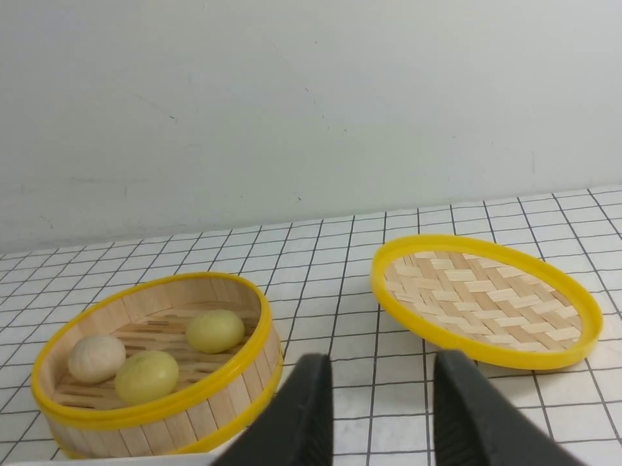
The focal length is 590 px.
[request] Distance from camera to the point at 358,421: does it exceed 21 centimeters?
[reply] Yes.
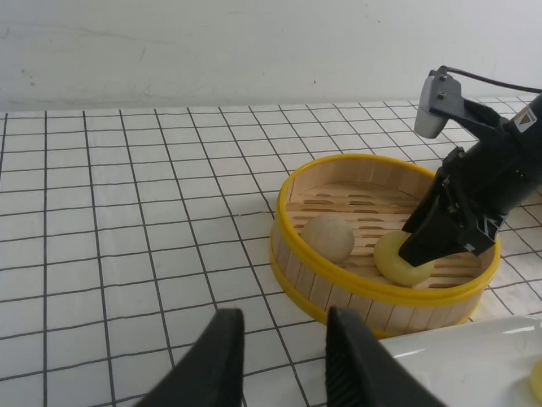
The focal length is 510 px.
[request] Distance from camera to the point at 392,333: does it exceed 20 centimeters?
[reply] Yes.
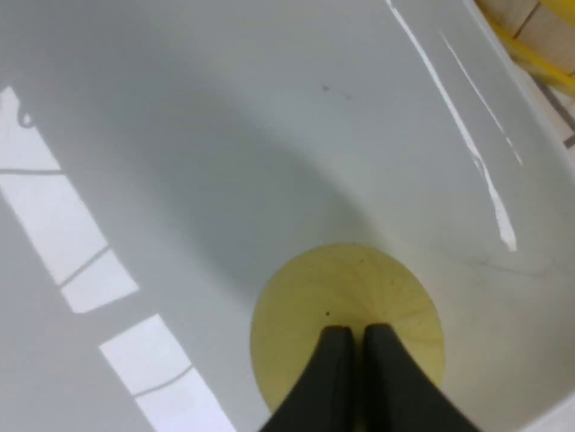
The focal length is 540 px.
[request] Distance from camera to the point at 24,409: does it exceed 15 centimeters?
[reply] Yes.
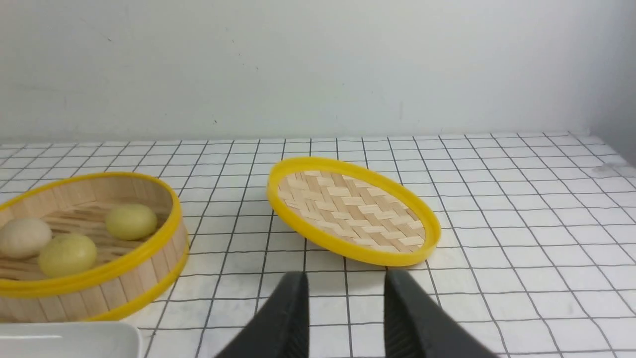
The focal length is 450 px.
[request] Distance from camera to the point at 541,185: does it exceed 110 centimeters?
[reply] No.
